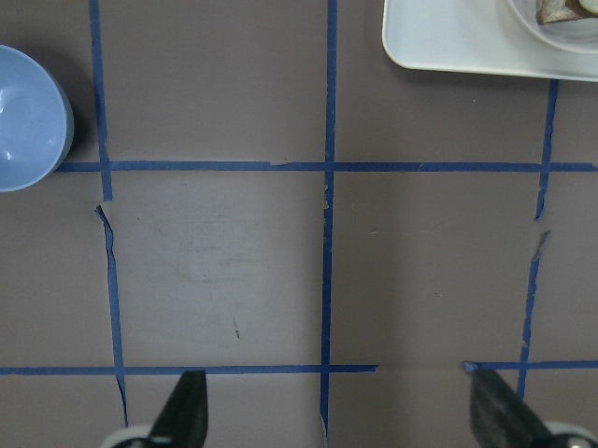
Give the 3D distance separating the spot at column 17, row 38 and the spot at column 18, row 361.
14.3 in.

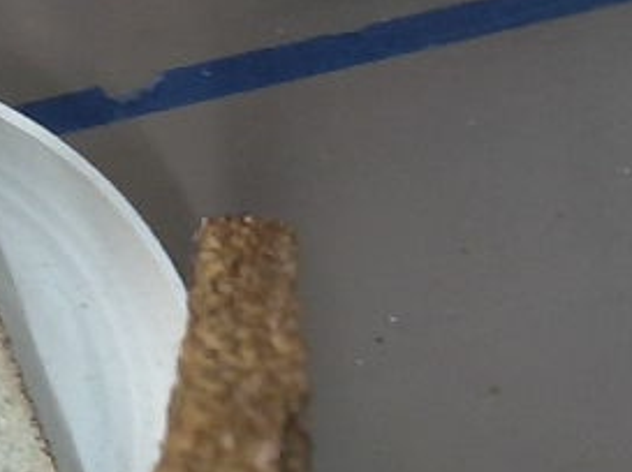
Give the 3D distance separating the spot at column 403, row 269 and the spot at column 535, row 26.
3.1 in.

